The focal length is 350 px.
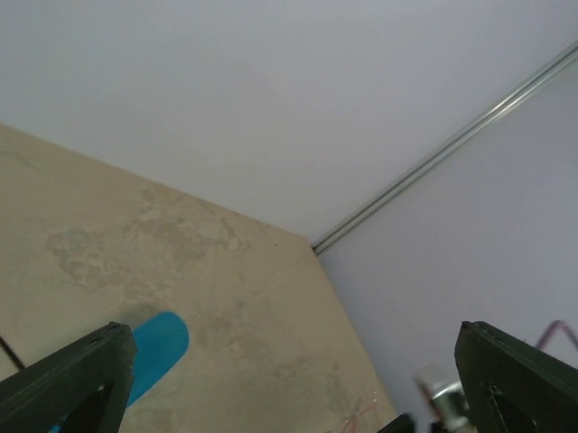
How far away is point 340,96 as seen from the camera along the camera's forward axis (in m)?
0.627

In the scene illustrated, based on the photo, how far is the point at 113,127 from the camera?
502mm

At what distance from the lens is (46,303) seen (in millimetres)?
342

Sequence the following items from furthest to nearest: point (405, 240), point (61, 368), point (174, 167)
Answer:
point (405, 240), point (174, 167), point (61, 368)

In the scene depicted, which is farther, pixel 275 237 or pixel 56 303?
pixel 275 237

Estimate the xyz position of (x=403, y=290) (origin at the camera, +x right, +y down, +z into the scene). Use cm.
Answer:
(27.7, 17.7, 86.2)

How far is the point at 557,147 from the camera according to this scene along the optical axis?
0.752 meters

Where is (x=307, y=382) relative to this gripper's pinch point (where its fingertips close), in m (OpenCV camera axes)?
(0.027, 0.237, 0.483)

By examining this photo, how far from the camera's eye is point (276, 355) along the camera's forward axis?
0.562 meters

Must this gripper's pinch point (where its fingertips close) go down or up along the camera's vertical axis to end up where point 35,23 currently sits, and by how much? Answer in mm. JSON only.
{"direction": "up", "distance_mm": 242}

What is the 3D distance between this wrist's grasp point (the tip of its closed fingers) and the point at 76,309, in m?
0.351

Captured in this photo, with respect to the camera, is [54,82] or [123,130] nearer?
[54,82]

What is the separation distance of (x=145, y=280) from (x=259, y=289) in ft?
0.771

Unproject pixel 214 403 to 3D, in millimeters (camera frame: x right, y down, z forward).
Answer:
(-90, 221, 416)

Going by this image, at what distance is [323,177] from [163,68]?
424mm

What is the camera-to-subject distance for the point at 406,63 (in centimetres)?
62.6

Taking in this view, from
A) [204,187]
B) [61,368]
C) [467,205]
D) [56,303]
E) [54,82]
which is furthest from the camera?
[467,205]

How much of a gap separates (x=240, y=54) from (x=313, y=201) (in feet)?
1.408

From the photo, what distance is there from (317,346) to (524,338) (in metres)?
0.420

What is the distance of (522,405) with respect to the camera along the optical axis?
0.072 metres

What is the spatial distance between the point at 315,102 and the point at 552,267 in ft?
1.895

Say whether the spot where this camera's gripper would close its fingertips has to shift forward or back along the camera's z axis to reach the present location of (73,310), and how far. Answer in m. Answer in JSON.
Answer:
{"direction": "forward", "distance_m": 0.263}

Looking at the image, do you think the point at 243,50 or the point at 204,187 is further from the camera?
the point at 204,187

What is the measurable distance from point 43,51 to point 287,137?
1.245 feet

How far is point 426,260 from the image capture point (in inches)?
33.50

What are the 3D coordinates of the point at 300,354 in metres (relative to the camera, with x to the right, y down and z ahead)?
(0.017, 0.238, 0.613)

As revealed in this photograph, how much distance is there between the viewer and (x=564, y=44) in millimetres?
765
